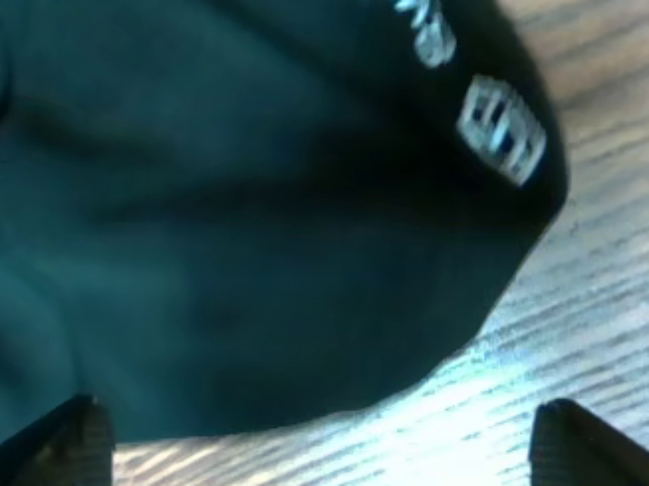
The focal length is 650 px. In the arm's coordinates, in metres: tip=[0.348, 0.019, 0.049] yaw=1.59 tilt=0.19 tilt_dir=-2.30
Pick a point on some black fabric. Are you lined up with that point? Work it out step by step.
Black fabric: pixel (90, 171)
Going straight down, the gripper lands at: (353, 282)
Offset right in the picture ≈ -0.063 m
Offset up in the picture ≈ 0.022 m
Picture right, in the arm's axes = (cos(yaw), sin(yaw)) = (cos(1.59), sin(1.59)) = (-0.019, 1.000)
Picture up, in the arm's axes = (-sin(yaw), cos(yaw)) = (-1.000, -0.019)
Move = offset right × picture right + offset up × picture up = -0.063 × (-0.019, 1.000) + 0.022 × (-1.000, -0.019) = (-0.021, -0.063) m
Target = tip + move = (0.348, 0.019) + (-0.021, -0.063) = (0.327, -0.044) m
Distance to move = √((-0.021)² + (-0.063)²) = 0.066 m
Lined up (within 0.02 m)? 0.066 ≥ 0.02, so no
